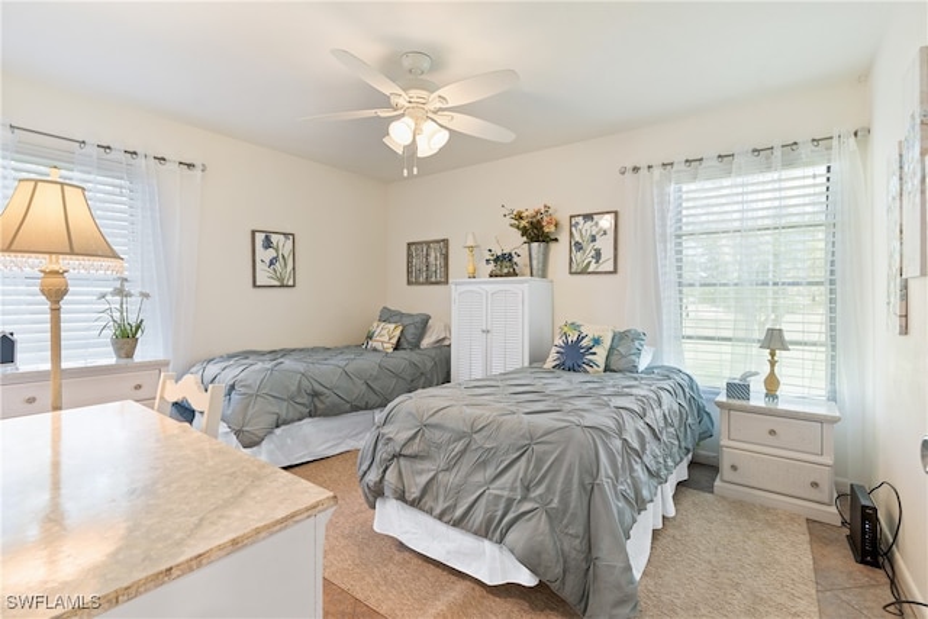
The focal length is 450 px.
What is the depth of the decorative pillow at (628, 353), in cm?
316.8
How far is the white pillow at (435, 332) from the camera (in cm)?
453.3
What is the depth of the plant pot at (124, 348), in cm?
300.0
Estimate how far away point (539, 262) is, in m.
4.04
